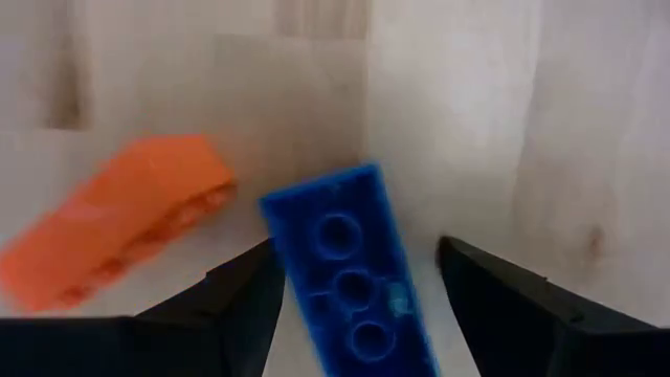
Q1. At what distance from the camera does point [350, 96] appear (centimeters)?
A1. around 10.2 centimeters

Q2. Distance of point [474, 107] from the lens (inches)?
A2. around 3.9 inches

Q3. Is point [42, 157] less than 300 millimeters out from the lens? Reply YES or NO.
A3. YES

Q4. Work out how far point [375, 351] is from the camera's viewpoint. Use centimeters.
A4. around 9.1 centimeters

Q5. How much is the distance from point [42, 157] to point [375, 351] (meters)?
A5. around 0.131 meters

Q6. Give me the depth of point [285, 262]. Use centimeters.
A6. around 9.0 centimeters

